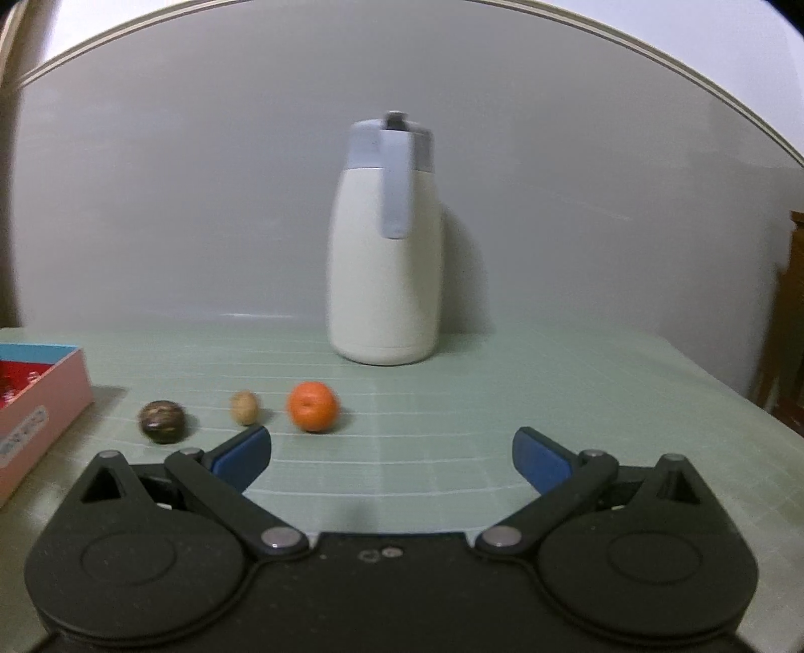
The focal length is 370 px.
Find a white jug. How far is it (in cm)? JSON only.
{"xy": [386, 234], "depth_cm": 30.2}
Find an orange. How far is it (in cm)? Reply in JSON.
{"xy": [311, 402], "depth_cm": 26.2}
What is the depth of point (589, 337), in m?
0.515
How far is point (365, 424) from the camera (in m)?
0.289
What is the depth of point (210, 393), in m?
0.317
